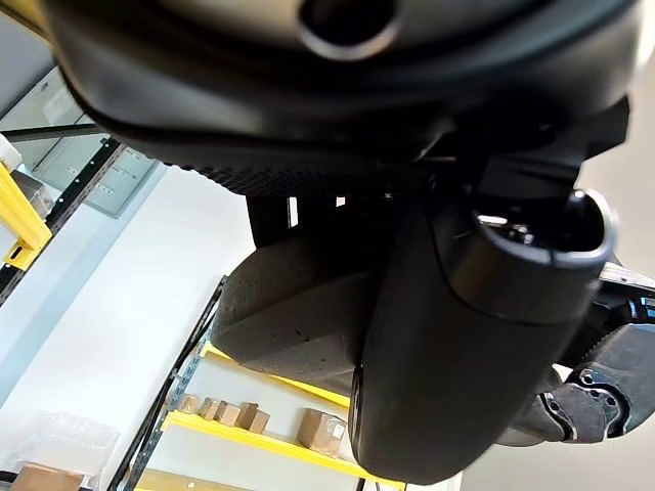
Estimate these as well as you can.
**Depth reading at the point at x=471, y=94 in inches? Format: JSON**
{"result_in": 2}

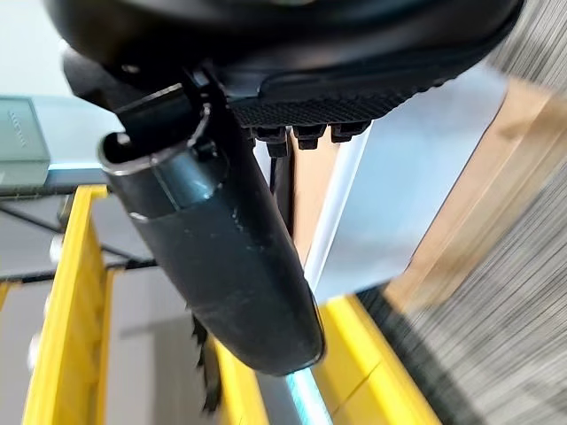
**Depth reading at the point at x=375, y=44 in inches? Format: JSON**
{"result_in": 2}

